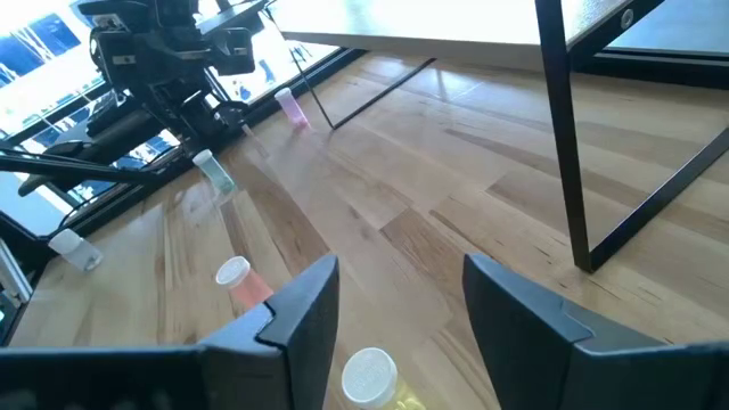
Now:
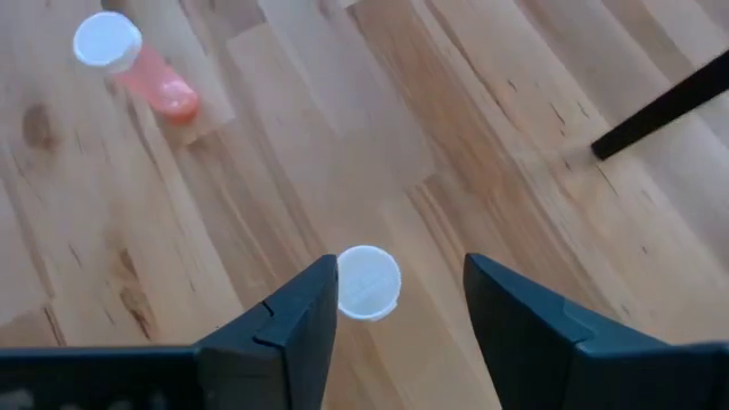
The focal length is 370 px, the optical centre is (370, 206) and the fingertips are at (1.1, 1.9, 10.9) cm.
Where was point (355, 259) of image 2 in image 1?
[360, 359]
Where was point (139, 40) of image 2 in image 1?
[249, 267]
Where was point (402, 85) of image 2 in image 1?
[420, 264]
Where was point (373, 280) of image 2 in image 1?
[371, 372]
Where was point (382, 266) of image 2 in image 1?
[377, 360]
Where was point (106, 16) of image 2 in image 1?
[235, 259]
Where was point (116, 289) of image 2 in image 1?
out of view
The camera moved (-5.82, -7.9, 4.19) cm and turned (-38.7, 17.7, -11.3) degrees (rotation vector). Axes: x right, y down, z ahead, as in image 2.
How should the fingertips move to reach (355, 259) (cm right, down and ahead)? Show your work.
In image 1: (360, 359)
Lens distortion: small
Corrected for the turn = (360, 359) rotated by (38.7, -17.7, 11.3) degrees = (234, 82)
Shift in y = 82 - 259 = -177 px
Pixels from centre = 82 - 206 = -124 px
Depth = (focal length * move down - pixels from centre * move ahead) / shift = (370 * (-7.9) - (-124) * 4.19) / (-177) = (-2923 - (-519.56)) / (-177) = -2403.44 / (-177) = 13.6 cm
Right of the camera = (x - centre x) * depth / focal length = (355 - 370) * 13.6 / 370 = -0.6 cm
Down from the camera = (y - centre y) * depth / focal length = (259 - 206) * 13.6 / 370 = 1.9 cm
From the fingertips = (right, down, depth) - fingertips = (-0.6, 1.9, 13.6) - (1.1, 1.9, 10.9) = (-1.7, 0.0, 2.7) cm
Between the fingers? no
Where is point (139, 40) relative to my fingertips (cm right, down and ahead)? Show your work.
In image 1: (249, 267)
Lens distortion: small
Corrected for the turn = (249, 267) rotated by (38.7, -17.7, 11.3) degrees = (79, -71)
Shift in y = -71 - 40 = -111 px
Pixels from centre = -71 - 206 = -277 px
Depth = (focal length * move down - pixels from centre * move ahead) / shift = (370 * (-7.9) - (-277) * 4.19) / (-111) = (-2923 - (-1160.63)) / (-111) = -1762.37 / (-111) = 15.9 cm
Right of the camera: about -10.1 cm
Down from the camera: about -7.3 cm
From the fingertips = (right, down, depth) - fingertips = (-10.1, -7.3, 15.9) - (1.1, 1.9, 10.9) = (-11.2, -9.2, 5.0) cm
Between the fingers? no
